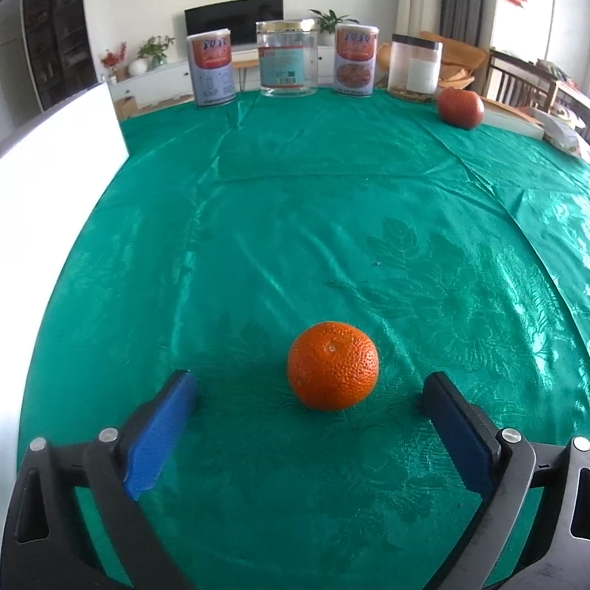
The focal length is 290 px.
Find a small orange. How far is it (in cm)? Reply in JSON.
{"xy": [333, 365], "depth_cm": 9.4}
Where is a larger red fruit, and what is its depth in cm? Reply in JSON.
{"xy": [460, 108], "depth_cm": 27.8}
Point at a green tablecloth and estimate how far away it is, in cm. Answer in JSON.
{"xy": [358, 227], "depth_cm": 17.1}
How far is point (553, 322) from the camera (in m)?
0.130
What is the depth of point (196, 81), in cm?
30.2
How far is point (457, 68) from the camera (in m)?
1.210
